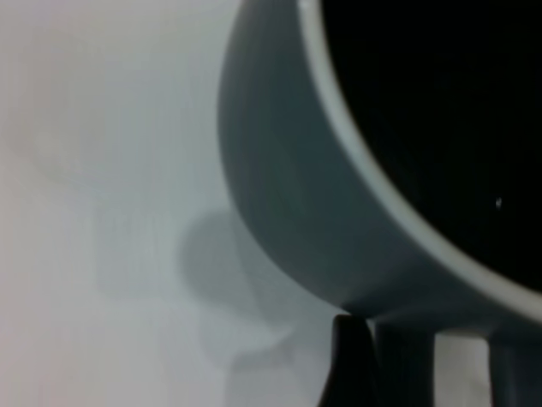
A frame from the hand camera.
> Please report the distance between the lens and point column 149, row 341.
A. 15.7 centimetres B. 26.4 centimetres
A. 15.7 centimetres
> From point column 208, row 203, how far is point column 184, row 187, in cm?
0.9 centimetres
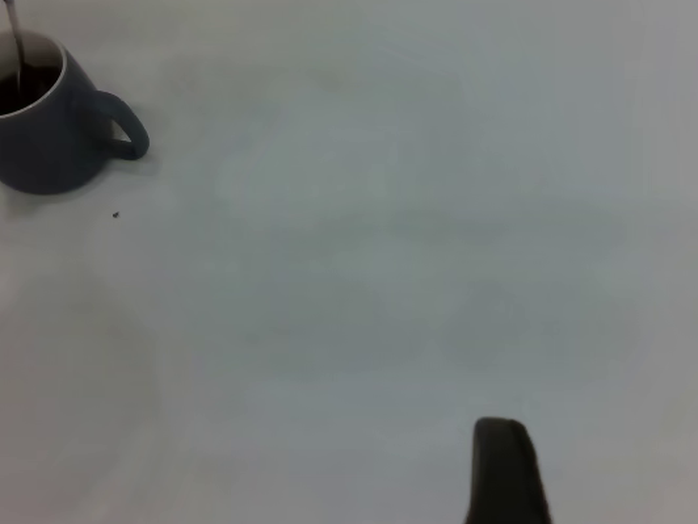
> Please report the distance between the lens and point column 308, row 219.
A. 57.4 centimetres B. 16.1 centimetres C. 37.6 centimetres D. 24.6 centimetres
A. 57.4 centimetres
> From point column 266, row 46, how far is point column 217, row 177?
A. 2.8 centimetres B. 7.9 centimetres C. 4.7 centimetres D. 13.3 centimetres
D. 13.3 centimetres
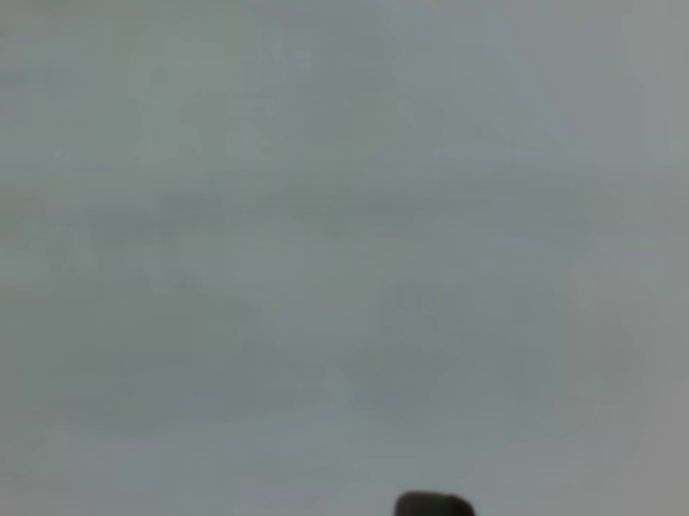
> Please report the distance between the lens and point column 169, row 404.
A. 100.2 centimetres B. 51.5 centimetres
B. 51.5 centimetres
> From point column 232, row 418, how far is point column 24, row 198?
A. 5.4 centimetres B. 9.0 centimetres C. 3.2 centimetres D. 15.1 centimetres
D. 15.1 centimetres
